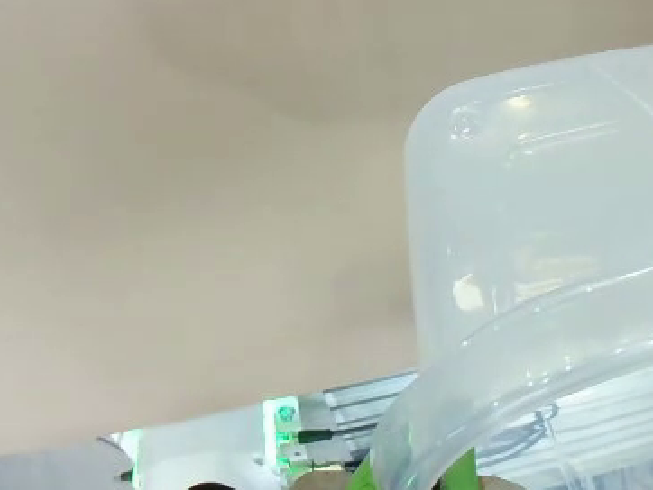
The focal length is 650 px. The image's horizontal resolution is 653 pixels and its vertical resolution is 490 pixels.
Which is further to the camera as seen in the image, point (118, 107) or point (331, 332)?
point (331, 332)

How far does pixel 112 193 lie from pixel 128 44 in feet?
0.277

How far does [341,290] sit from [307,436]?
0.308m

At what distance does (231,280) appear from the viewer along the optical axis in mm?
375

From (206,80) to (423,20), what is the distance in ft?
0.341

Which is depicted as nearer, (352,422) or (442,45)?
(442,45)

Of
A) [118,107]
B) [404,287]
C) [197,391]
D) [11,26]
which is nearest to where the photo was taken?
[11,26]

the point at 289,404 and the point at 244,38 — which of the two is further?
the point at 289,404

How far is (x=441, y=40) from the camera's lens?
29.3 cm

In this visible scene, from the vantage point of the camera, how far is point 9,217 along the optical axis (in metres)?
0.338

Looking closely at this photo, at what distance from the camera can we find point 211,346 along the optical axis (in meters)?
0.408

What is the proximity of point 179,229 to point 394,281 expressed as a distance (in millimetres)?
127

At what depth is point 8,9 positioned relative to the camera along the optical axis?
269mm

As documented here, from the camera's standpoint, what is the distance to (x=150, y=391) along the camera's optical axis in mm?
433

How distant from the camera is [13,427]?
45.3 cm

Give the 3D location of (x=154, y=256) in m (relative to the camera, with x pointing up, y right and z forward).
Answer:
(-0.006, -0.097, 0.361)

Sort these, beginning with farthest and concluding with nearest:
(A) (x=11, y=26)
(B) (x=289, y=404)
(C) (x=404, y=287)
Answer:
1. (B) (x=289, y=404)
2. (C) (x=404, y=287)
3. (A) (x=11, y=26)

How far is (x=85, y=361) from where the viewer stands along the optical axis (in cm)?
41.2

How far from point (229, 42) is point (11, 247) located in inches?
6.99

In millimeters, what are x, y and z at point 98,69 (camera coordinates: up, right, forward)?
(84, -109, 292)

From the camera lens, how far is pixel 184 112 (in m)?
0.310

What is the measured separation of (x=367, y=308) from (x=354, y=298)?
0.012 metres

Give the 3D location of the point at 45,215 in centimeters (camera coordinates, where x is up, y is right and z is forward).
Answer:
(1.8, -15.5, 34.0)
